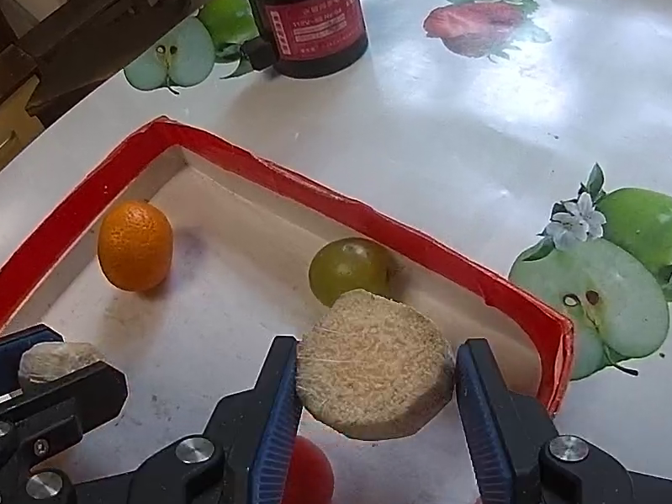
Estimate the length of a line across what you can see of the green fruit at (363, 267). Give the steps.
Physical size: about 2.9 cm
Endpoints: (308, 277), (394, 262)
Size in the image = sqrt((394 - 308)^2 + (277 - 262)^2) = 87 px
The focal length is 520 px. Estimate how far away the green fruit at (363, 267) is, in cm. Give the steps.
Distance from the camera = focal length * physical size / size in the image = 520 * 2.9 / 87 = 17.3 cm
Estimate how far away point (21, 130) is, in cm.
135.9
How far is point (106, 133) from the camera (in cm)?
26.0
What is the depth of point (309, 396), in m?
0.109
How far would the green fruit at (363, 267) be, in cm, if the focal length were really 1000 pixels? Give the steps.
Distance from the camera = focal length * physical size / size in the image = 1000 * 2.9 / 87 = 33.3 cm
